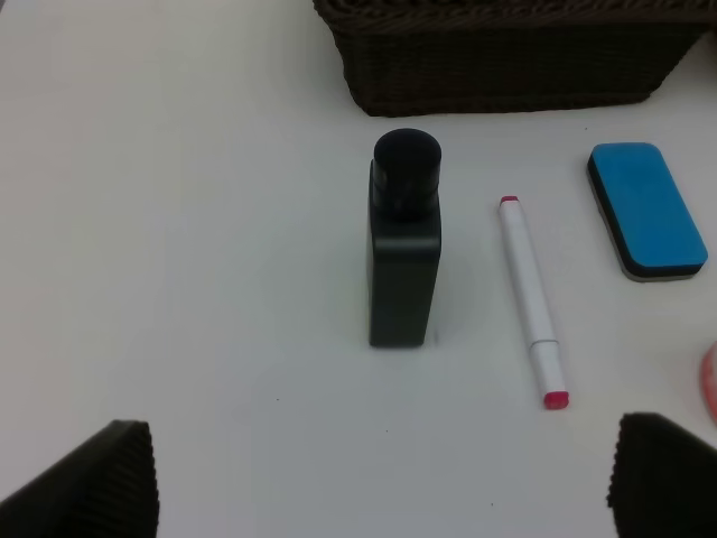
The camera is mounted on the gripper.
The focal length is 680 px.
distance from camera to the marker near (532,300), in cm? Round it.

The camera is 42 cm from the marker near (532,300).

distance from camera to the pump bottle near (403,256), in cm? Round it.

The camera is 33 cm from the pump bottle near (403,256).

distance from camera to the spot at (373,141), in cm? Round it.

The camera is 52 cm from the spot at (373,141).

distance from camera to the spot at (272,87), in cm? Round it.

The camera is 55 cm from the spot at (272,87).

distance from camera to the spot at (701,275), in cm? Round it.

The camera is 45 cm from the spot at (701,275).

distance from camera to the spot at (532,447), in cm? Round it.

The camera is 38 cm from the spot at (532,447).

